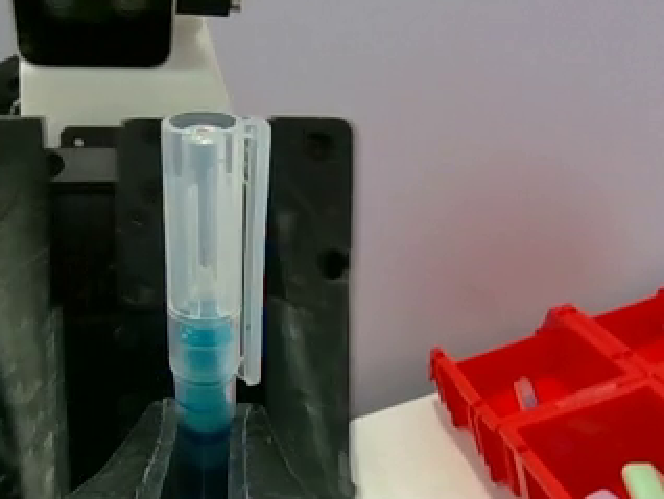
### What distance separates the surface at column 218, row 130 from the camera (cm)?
11.4 cm.

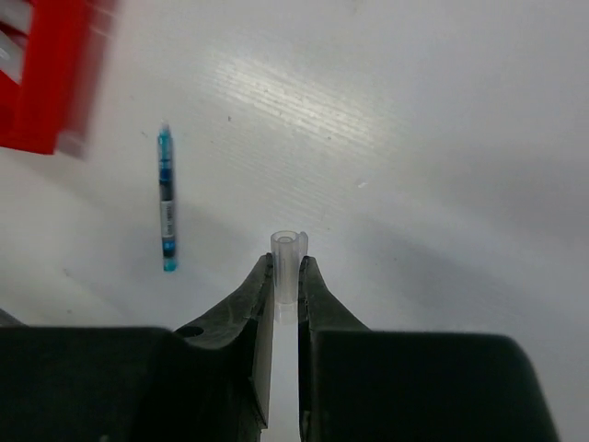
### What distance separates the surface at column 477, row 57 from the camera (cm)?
21.7 cm.

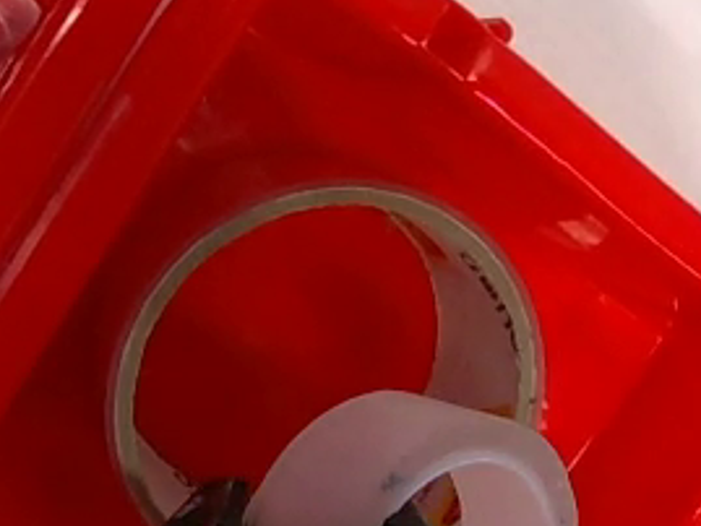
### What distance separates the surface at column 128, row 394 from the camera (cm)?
17.8 cm.

